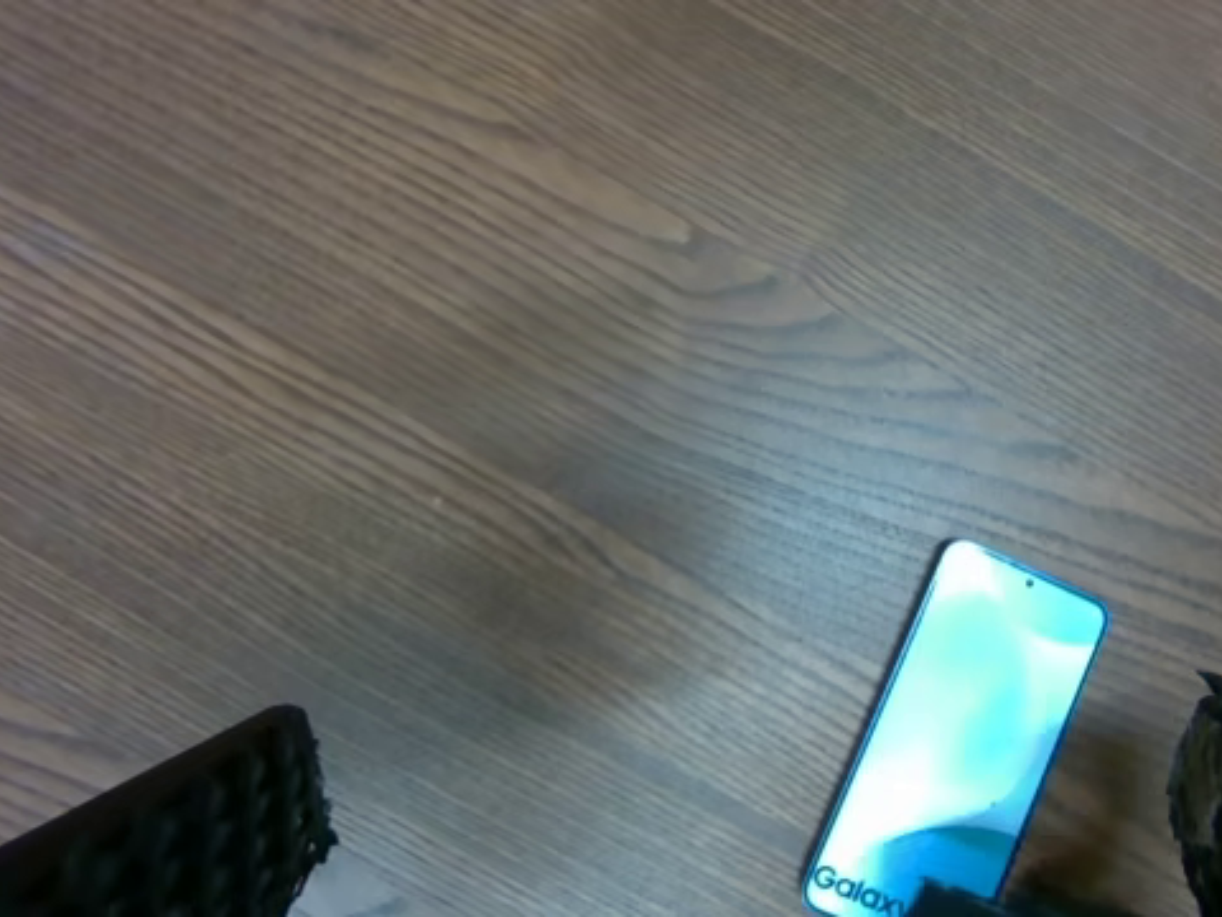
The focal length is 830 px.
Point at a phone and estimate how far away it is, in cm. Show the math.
Location: (1006, 635)
Opposite edges: (872, 717), (1041, 789)
Apparent size = √((1041 − 872)² + (789 − 717)²) = 184 px
True size ≈ 7.6 cm
Depth = focal length × true size ÷ apparent size = 830 × 7.6 ÷ 184 = 34.3 cm
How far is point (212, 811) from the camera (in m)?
0.076
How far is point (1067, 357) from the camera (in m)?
0.351
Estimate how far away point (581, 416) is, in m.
0.330
